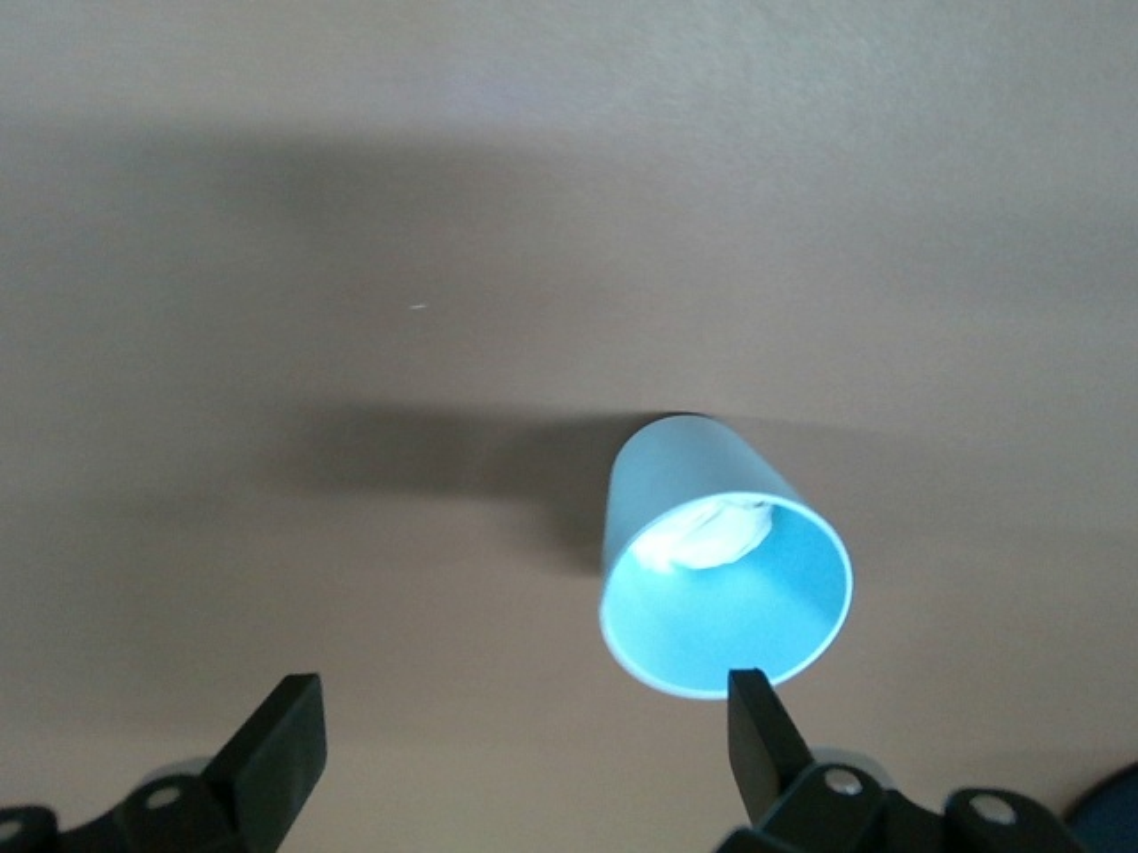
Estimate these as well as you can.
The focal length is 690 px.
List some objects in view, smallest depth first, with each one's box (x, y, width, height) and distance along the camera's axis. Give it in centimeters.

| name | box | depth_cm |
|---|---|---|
| crumpled white tissue | [631, 496, 142, 76] | 25.9 |
| light blue cup | [599, 416, 253, 282] | 26.5 |

